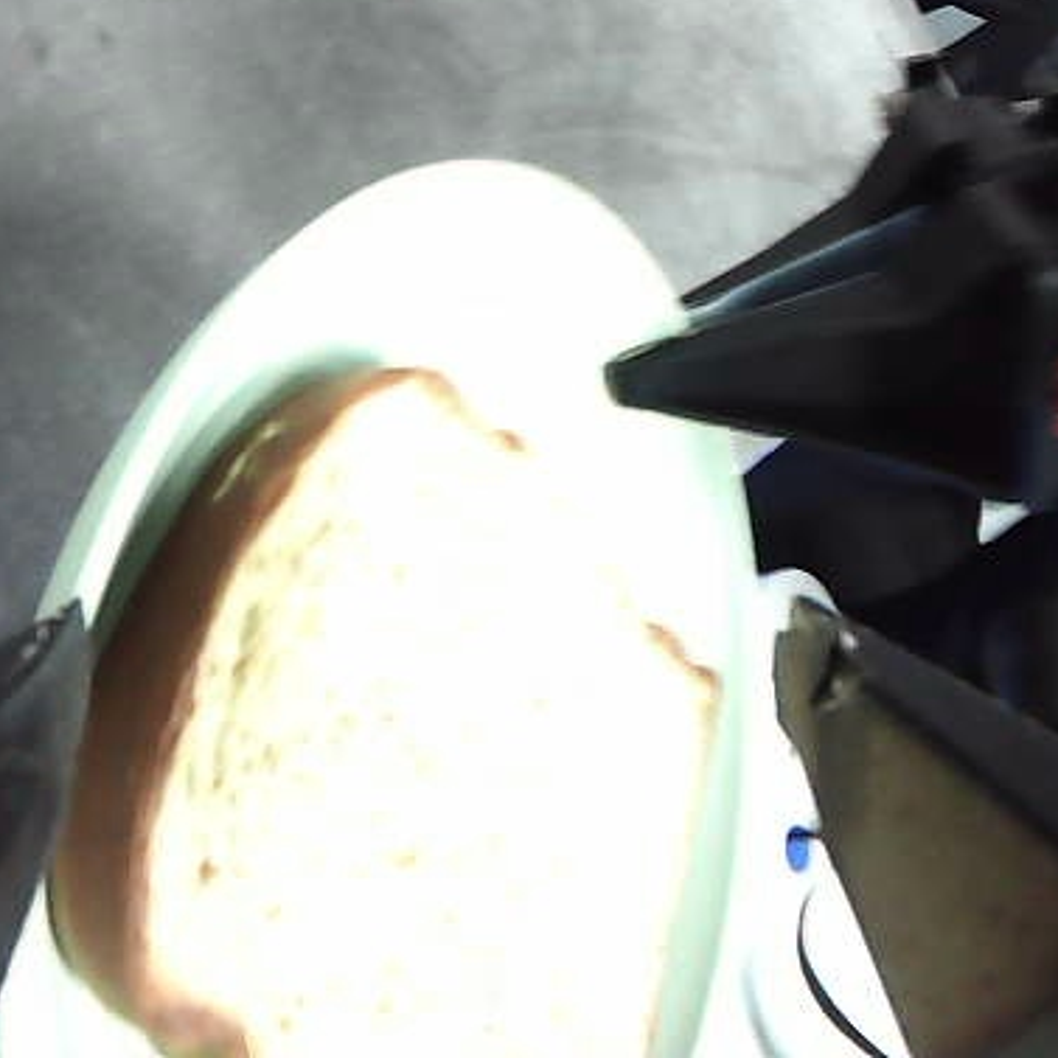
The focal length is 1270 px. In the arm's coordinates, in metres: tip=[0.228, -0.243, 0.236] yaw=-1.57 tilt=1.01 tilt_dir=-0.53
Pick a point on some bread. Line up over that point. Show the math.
Bread: pixel (394, 761)
Where the gripper would land: (330, 678)
Gap right in the image ≈ 0.012 m
Gap up in the image ≈ -0.008 m
Image right, in the arm's axes = (cos(yaw), sin(yaw)) = (cos(-1.57), sin(-1.57)) = (0.001, -1.000)
Image up, in the arm's axes = (-sin(yaw), cos(yaw)) = (1.000, 0.001)
Move = gap right × image right + gap up × image up = 0.012 × (0.001, -1.000) + (-0.008) × (1.000, 0.001) = (-0.008, -0.012) m
Target = tip + move = (0.228, -0.243) + (-0.008, -0.012) = (0.220, -0.255) m
Distance to move = √((-0.008)² + (-0.012)²) = 0.014 m
Lined up already (within 0.02 m)? 0.014 < 0.02, so yes
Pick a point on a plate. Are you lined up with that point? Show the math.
Plate: pixel (475, 270)
Where the gripper would land: (330, 678)
Gap right in the image ≈ 0.035 m
Gap up in the image ≈ 0.074 m
Image right, in the arm's axes = (cos(yaw), sin(yaw)) = (cos(-1.57), sin(-1.57)) = (0.001, -1.000)
Image up, in the arm's axes = (-sin(yaw), cos(yaw)) = (1.000, 0.001)
Move = gap right × image right + gap up × image up = 0.035 × (0.001, -1.000) + 0.074 × (1.000, 0.001) = (0.074, -0.035) m
Target = tip + move = (0.228, -0.243) + (0.074, -0.035) = (0.302, -0.278) m
Distance to move = √(0.074² + (-0.035)²) = 0.082 m
Lined up (within 0.02 m)? 0.082 ≥ 0.02, so no
